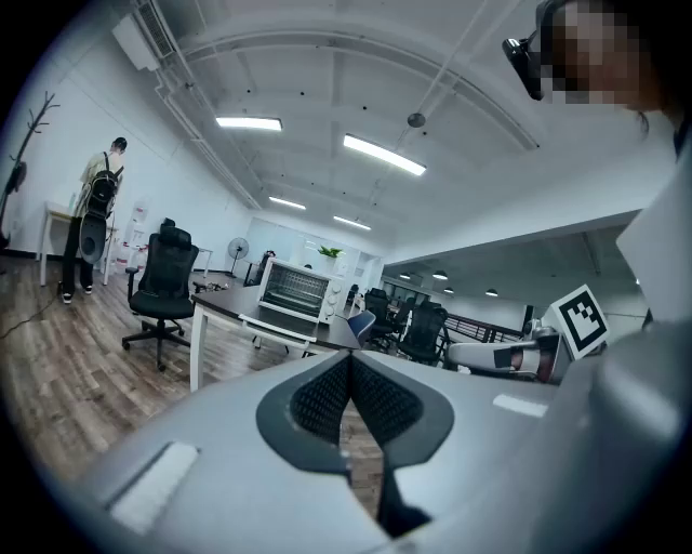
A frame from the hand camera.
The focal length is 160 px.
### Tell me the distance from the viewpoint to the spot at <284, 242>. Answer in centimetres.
519.9 centimetres

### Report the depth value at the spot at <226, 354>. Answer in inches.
49.7 inches

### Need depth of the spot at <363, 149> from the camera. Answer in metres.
1.922 metres

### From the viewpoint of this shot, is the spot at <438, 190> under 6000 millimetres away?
Yep

